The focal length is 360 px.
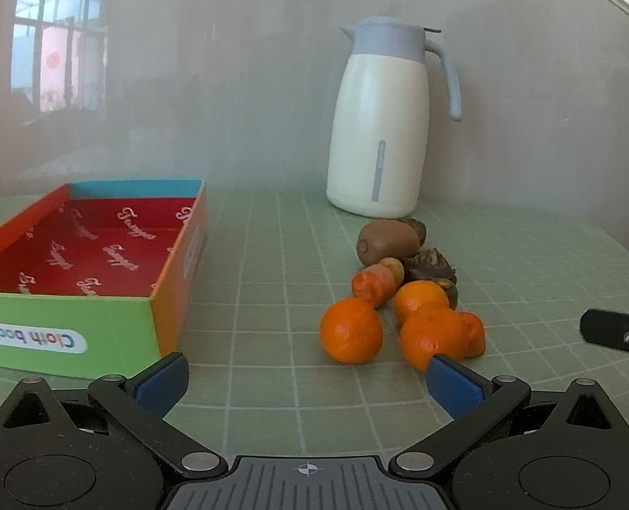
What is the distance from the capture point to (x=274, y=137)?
53.2 centimetres

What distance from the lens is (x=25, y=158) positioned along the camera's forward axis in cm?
48.2

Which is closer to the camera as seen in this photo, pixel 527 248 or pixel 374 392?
pixel 374 392

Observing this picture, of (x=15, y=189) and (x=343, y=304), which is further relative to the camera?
(x=15, y=189)

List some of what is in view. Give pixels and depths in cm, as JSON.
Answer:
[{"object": "open box", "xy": [63, 283], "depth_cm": 25.5}, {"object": "table", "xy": [259, 243], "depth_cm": 37.0}, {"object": "cream jug", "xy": [377, 126], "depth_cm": 42.1}, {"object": "glossy wall panel", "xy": [230, 77], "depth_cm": 48.7}]

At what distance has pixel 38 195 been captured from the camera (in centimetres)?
46.8

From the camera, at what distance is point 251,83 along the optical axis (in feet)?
1.622

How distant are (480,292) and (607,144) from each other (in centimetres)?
62.3

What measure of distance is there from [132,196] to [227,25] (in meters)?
0.303

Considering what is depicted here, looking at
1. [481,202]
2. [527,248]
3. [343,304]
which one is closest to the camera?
[343,304]

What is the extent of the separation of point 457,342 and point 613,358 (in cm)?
17.2

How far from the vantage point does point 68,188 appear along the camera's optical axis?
333 millimetres

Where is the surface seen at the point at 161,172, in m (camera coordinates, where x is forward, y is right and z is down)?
(0.532, -0.242, -0.133)

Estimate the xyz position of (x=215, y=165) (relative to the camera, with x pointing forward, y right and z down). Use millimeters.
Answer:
(540, -152, -139)

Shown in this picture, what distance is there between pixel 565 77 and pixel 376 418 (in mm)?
711

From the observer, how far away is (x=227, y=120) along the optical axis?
0.513 m

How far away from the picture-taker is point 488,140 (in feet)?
1.839

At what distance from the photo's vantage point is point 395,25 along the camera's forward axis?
37.7 cm
